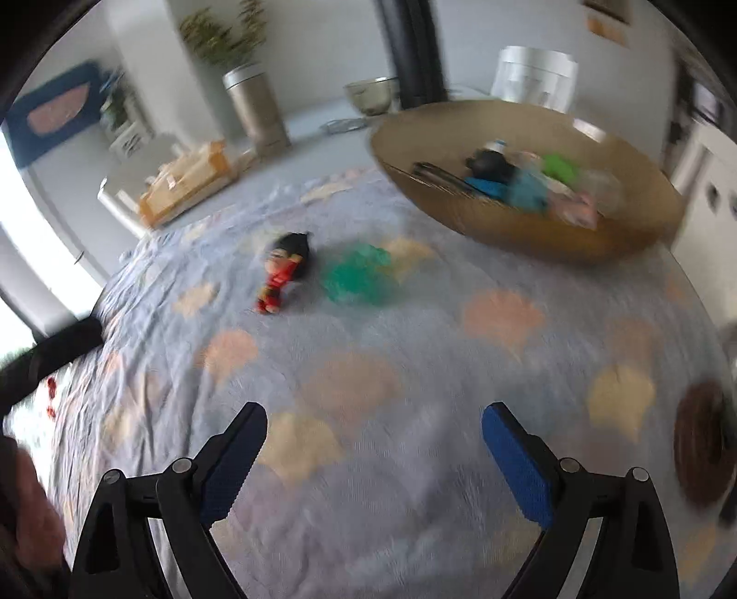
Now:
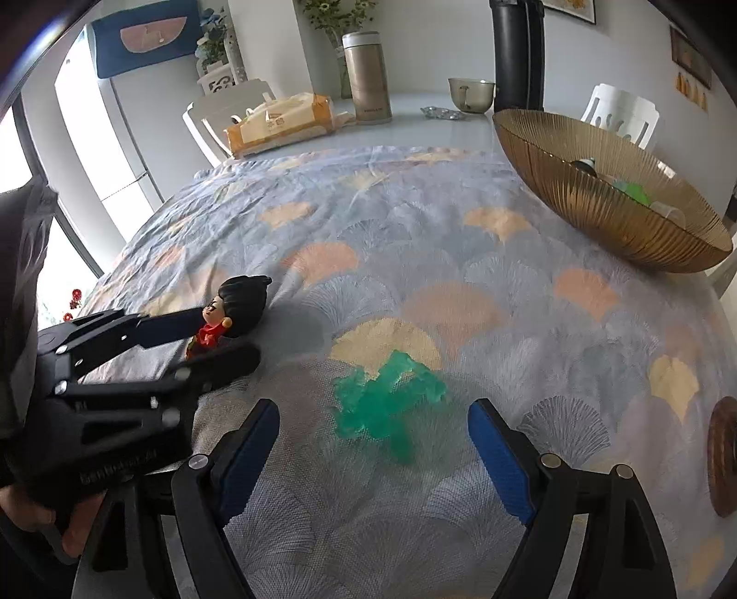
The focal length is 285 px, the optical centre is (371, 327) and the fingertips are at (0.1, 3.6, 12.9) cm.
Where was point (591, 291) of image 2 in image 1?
[508, 318]
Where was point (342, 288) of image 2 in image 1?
[246, 384]
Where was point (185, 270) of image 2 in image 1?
[126, 379]
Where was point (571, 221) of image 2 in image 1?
[475, 238]
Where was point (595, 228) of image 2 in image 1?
[503, 242]
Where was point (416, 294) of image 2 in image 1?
[311, 377]
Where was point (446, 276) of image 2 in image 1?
[339, 347]
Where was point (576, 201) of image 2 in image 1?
[465, 223]
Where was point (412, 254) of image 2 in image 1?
[305, 328]
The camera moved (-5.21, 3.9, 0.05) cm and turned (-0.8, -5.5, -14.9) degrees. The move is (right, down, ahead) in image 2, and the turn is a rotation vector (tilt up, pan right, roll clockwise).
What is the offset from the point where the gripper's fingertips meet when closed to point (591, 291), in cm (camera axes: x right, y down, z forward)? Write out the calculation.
In image 1: (508, 318)
Lens distortion: too large to triangulate
Estimated depth ≈ 14.7 cm
Right of the camera ≈ 14.7 cm
Down from the camera ≈ -2.4 cm
From the fingertips = (right, down, depth) − fingertips = (14.7, -2.4, 14.7) − (0.1, 3.6, 12.9) = (14.6, -6.0, 1.8) cm
Between the fingers? no
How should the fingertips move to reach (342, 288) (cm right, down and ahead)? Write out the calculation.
In image 1: (246, 384)
Lens distortion: too large to triangulate
Estimated depth ≈ 17.6 cm
Right of the camera = (x − centre x) × depth / focal length = (342 − 371) × 17.6 / 285 = -1.8 cm
Down from the camera = (y − centre y) × depth / focal length = (288 − 327) × 17.6 / 285 = -2.4 cm
From the fingertips = (right, down, depth) − fingertips = (-1.8, -2.4, 17.6) − (0.1, 3.6, 12.9) = (-1.9, -6.0, 4.7) cm
Between the fingers? no
